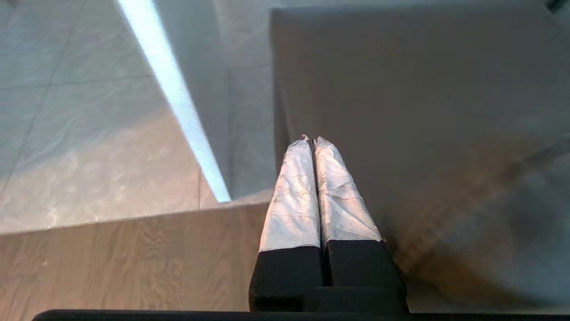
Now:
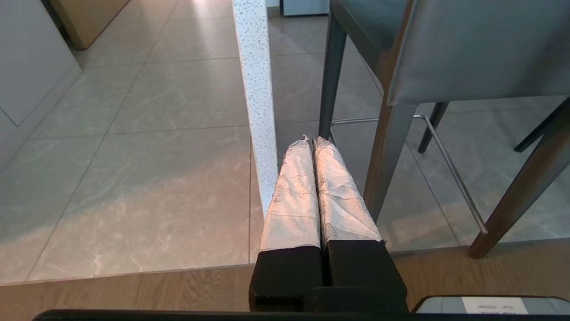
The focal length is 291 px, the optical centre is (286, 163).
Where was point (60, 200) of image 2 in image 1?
[8, 156]
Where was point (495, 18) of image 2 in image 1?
out of view
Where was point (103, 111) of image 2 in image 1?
[43, 58]
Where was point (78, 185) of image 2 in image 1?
[25, 140]
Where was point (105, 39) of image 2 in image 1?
out of view
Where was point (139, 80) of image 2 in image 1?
[80, 20]
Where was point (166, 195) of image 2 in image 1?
[117, 147]
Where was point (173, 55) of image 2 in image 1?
out of view
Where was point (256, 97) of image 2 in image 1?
[156, 58]
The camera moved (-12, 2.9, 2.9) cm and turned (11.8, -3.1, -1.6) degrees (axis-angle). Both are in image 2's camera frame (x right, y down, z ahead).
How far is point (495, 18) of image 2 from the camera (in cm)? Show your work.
In image 1: out of view, so can't triangulate
Estimated depth ≈ 32.8 cm
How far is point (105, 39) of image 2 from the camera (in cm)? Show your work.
In image 1: out of view, so can't triangulate
Estimated depth ≈ 181.7 cm
